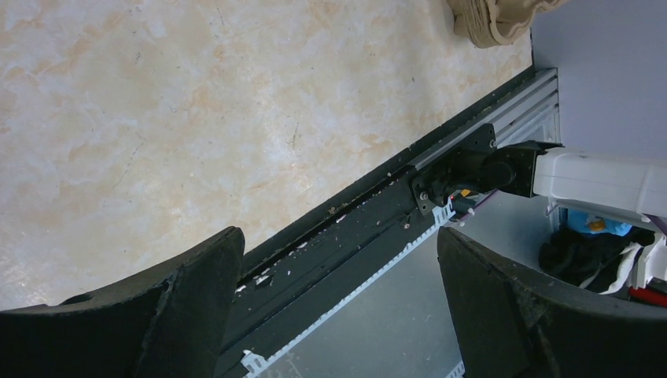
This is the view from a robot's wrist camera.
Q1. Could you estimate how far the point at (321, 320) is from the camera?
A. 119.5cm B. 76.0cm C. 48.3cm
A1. C

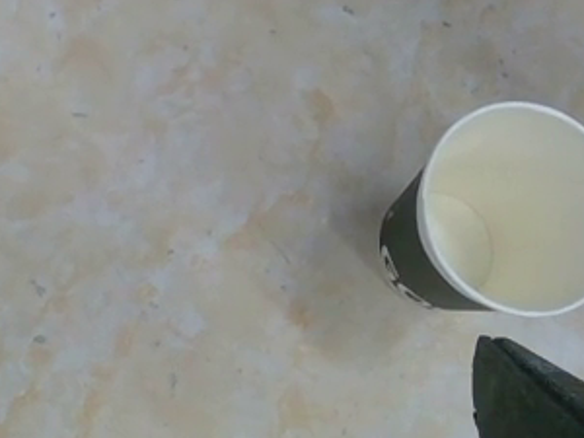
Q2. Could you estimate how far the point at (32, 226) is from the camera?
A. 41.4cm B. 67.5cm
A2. A

